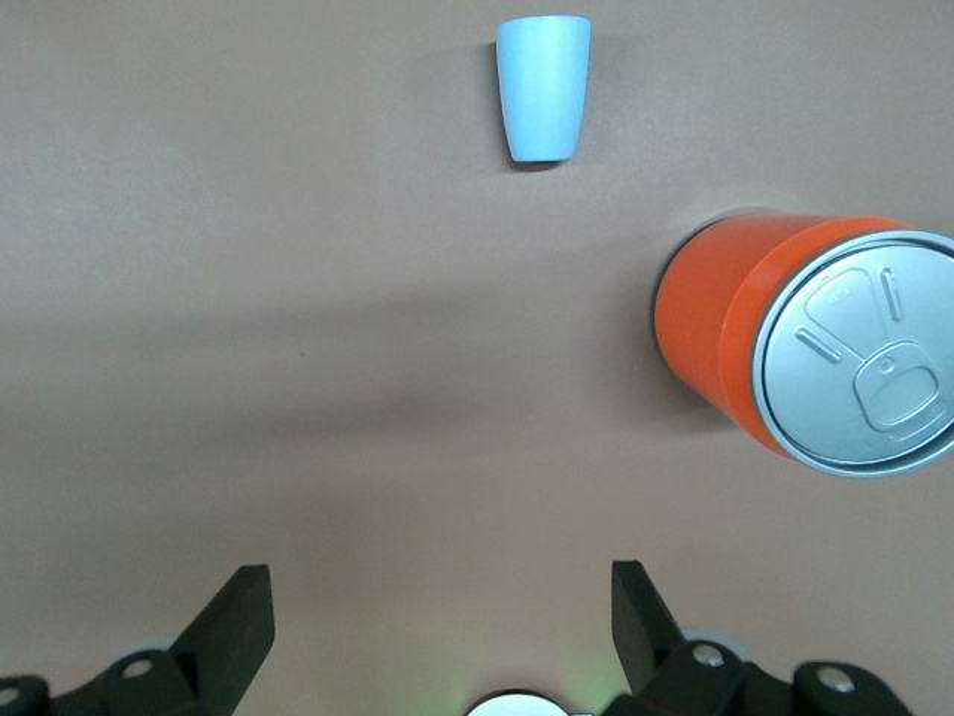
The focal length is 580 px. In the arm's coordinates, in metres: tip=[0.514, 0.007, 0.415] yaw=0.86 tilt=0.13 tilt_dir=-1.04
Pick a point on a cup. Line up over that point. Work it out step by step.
Cup: at (541, 51)
Where the gripper would land: (483, 318)
Gap right in the image ≈ 0.051 m
Gap up in the image ≈ 0.225 m
Image right, in the arm's axes = (cos(yaw), sin(yaw)) = (cos(0.86), sin(0.86)) = (0.652, 0.758)
Image up, in the arm's axes = (-sin(yaw), cos(yaw)) = (-0.758, 0.652)
Move = gap right · image right + gap up · image up = 0.051 · (0.652, 0.758) + 0.225 · (-0.758, 0.652) = (-0.137, 0.185) m
New position = tip + move = (0.514, 0.007) + (-0.137, 0.185) = (0.377, 0.192) m
Distance to move = √((-0.137)² + 0.185²) = 0.230 m
Lined up before moving (within 0.02 m)? 0.230 ≥ 0.02, so no
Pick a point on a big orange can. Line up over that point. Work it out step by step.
Big orange can: at (807, 324)
Where the gripper would land: (483, 318)
Gap right in the image ≈ 0.211 m
Gap up in the image ≈ 0.030 m
Image right, in the arm's axes = (cos(yaw), sin(yaw)) = (cos(0.86), sin(0.86)) = (0.652, 0.758)
Image up, in the arm's axes = (-sin(yaw), cos(yaw)) = (-0.758, 0.652)
Move = gap right · image right + gap up · image up = 0.211 · (0.652, 0.758) + 0.030 · (-0.758, 0.652) = (0.115, 0.179) m
New position = tip + move = (0.514, 0.007) + (0.115, 0.179) = (0.629, 0.186) m
Distance to move = √(0.115² + 0.179²) = 0.213 m
Lined up before moving (within 0.02 m)? 0.213 ≥ 0.02, so no
